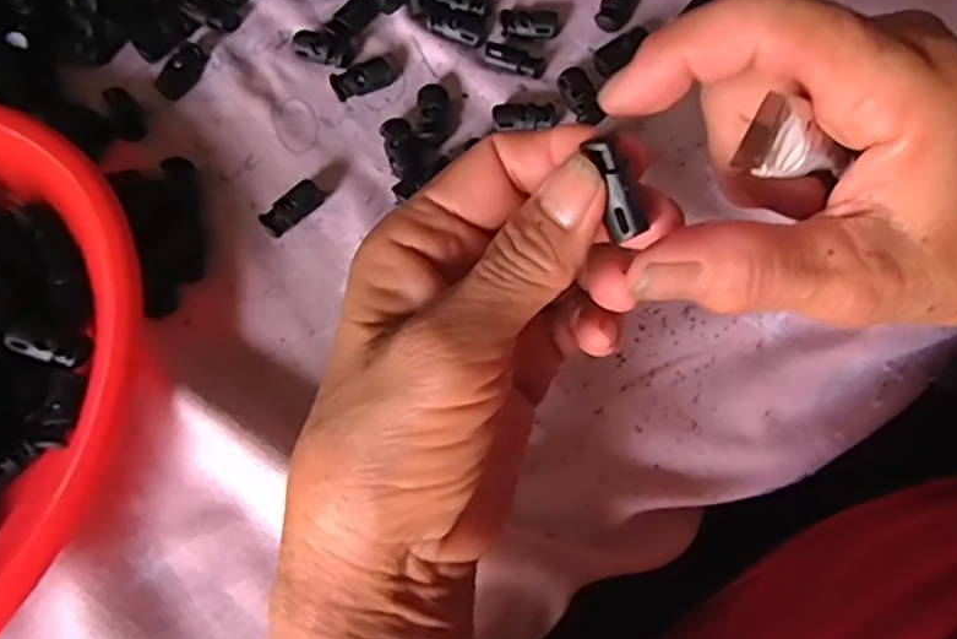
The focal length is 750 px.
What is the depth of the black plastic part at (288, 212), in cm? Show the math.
Edges: (265, 229), (319, 186)
True size ≈ 3.0 cm
Apparent size = √((319 − 265)² + (229 − 186)²) = 69 px
Distance from the camera = focal length × true size ÷ apparent size = 750 × 3.0 ÷ 69 = 32.6 cm
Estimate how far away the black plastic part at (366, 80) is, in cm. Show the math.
Edges: (332, 88), (401, 64)
True size ≈ 3.3 cm
Apparent size = √((401 − 332)² + (88 − 64)²) = 73 px
Distance from the camera = focal length × true size ÷ apparent size = 750 × 3.3 ÷ 73 = 33.9 cm
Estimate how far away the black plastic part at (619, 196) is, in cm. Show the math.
Edges: (598, 135), (632, 240)
True size ≈ 2.8 cm
Apparent size = √((632 − 598)² + (240 − 135)²) = 110 px
Distance from the camera = focal length × true size ÷ apparent size = 750 × 2.8 ÷ 110 = 19.1 cm
